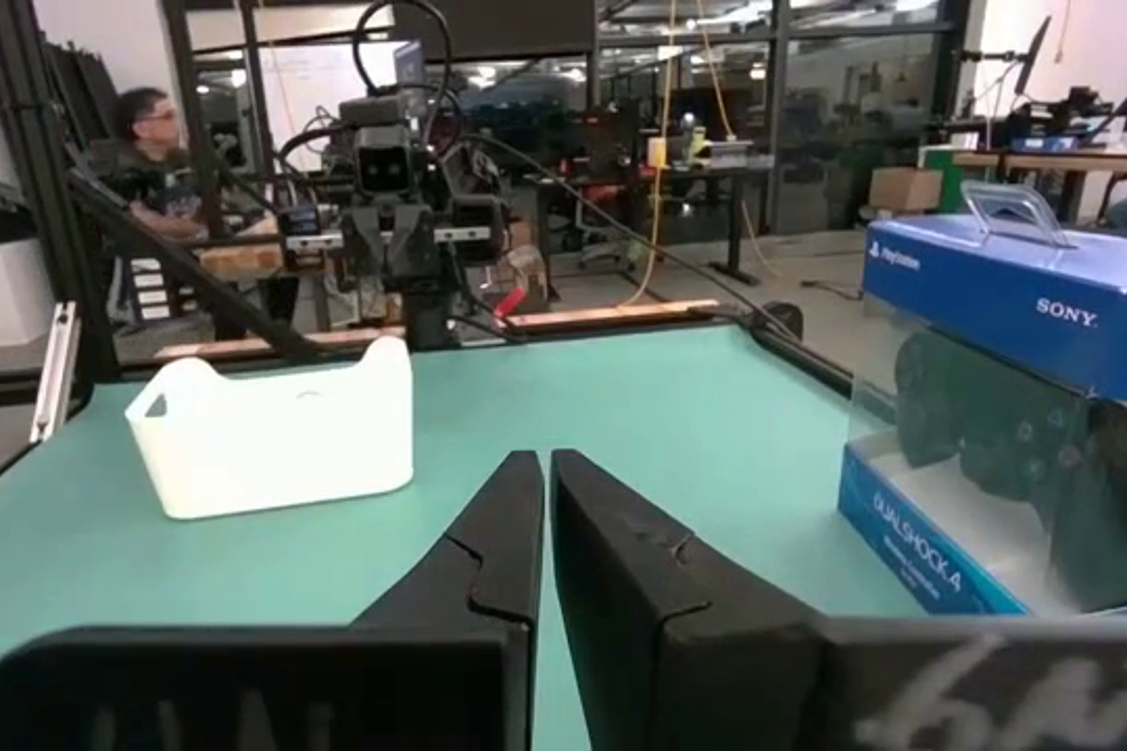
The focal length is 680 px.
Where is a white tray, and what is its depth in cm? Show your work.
Location: (272, 441)
Edges: (139, 444), (409, 416)
Apparent span = √((409 − 139)² + (444 − 416)²) = 271 px
True span ≈ 17.7 cm
Distance from the camera = focal length × true span ÷ apparent span = 680 × 17.7 ÷ 271 = 44.4 cm
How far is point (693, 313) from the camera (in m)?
0.811
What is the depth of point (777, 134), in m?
4.551
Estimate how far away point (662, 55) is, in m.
4.256
